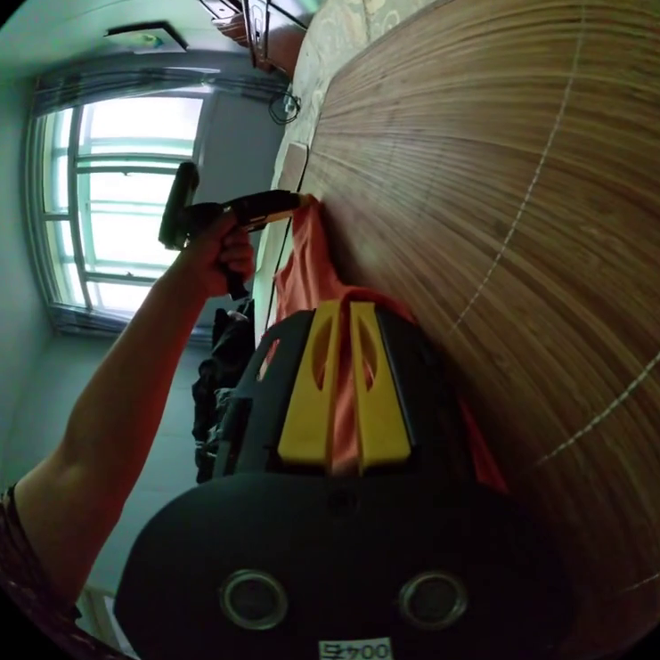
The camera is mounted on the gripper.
Looking at the spot at (247, 143) and the spot at (134, 246), the one further back is the spot at (134, 246).
The range from the camera to the spot at (505, 112) is 2.4 inches.
Looking through the camera, the spot at (518, 305) is about 2.8 inches away.
The estimated depth of the spot at (525, 370) from the camera is 2.7 inches.
